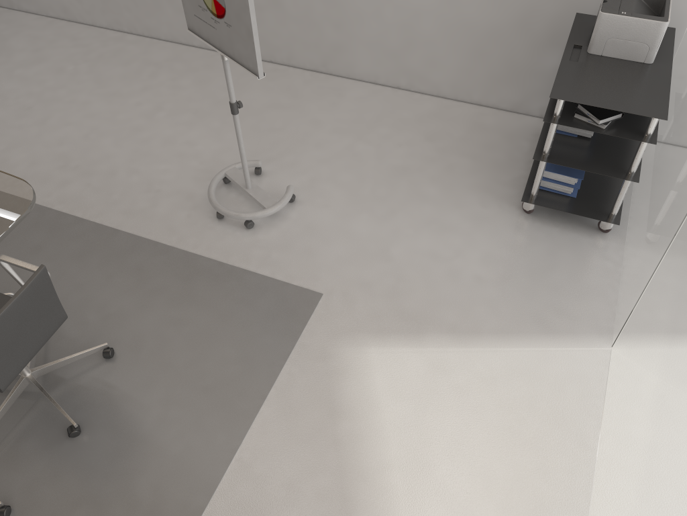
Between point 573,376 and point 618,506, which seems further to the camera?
point 573,376

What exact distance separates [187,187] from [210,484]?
6.65 feet

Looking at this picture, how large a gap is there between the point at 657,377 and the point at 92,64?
481 centimetres

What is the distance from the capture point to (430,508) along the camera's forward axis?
2.53 m

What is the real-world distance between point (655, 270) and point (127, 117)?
3.71 meters

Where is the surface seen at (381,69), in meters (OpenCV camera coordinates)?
(0.29, -1.46, 4.61)

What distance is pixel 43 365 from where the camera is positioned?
290 cm

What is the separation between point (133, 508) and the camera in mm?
2550

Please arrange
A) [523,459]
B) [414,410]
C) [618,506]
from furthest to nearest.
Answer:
[414,410] → [523,459] → [618,506]

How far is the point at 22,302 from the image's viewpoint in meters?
2.36

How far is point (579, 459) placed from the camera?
8.71 feet

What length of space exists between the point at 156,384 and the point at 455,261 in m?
1.76

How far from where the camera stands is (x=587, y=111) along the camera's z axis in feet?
10.3

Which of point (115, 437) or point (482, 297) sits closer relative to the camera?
point (115, 437)

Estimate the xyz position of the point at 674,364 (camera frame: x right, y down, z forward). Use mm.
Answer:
(1083, 348, 1946)

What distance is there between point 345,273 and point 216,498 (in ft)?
4.56

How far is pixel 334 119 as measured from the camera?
4416mm

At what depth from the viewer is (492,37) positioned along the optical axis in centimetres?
409

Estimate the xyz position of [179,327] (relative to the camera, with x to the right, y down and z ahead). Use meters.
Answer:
(-0.88, 0.37, 3.18)

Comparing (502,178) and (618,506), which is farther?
(502,178)

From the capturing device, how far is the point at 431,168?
13.2ft

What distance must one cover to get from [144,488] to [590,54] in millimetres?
3193

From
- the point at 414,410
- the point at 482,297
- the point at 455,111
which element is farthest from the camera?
the point at 455,111
